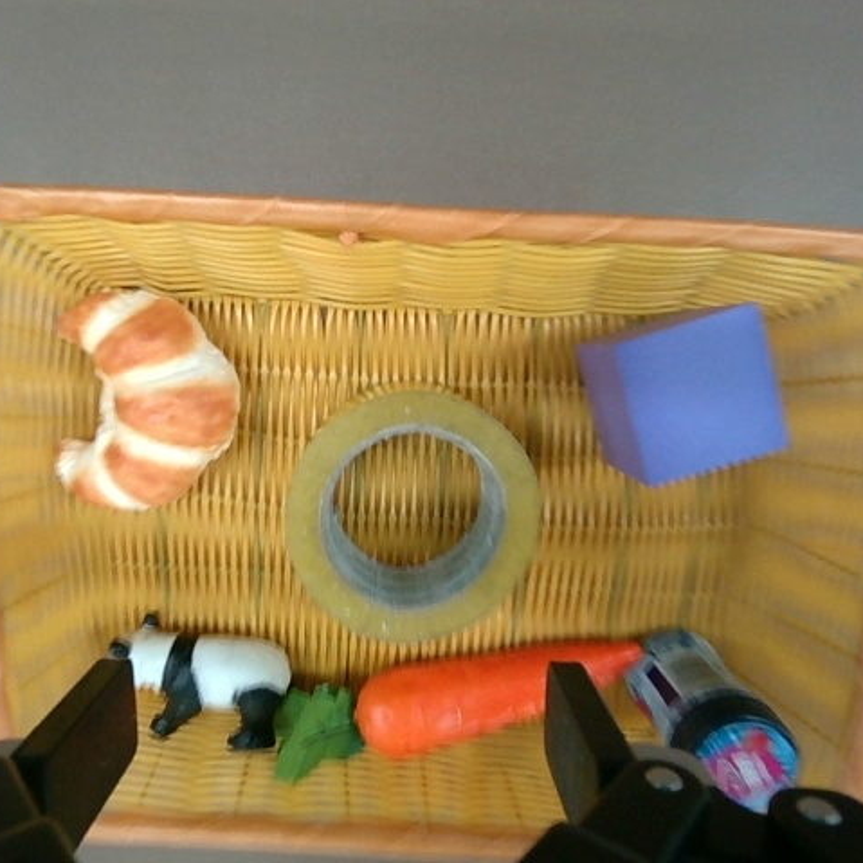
How far from the tips of my gripper is the tape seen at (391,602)? Give it in cm. Digits only.

15.3

Would moving the gripper 40 centimetres in its pointing direction leave it still before the basket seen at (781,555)?

No.

To grab the basket, do I steer left or right?

right

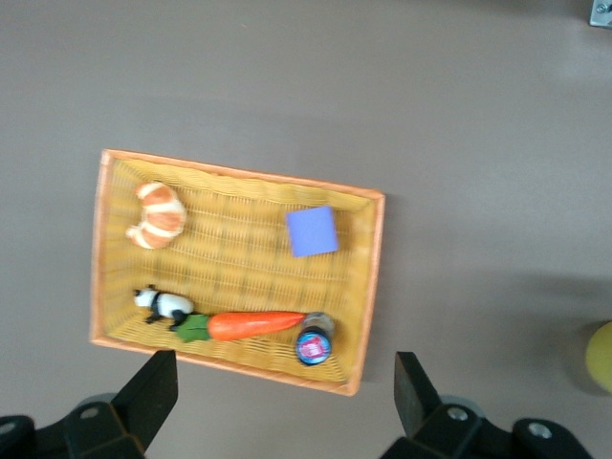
How far from the tips of my gripper is the basket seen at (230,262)? Give it in cm. Digits only.

42.4

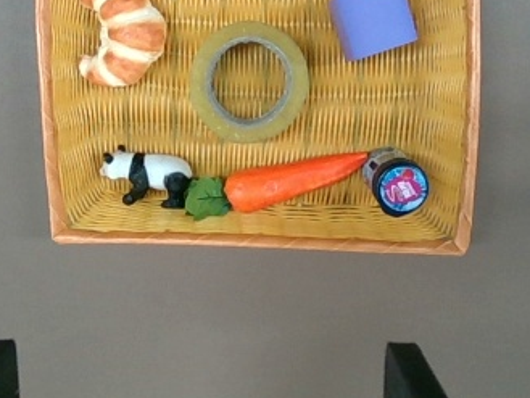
How far from the tips of my gripper is the tape seen at (237,129)? Give it in cm. Digits only.

43.3

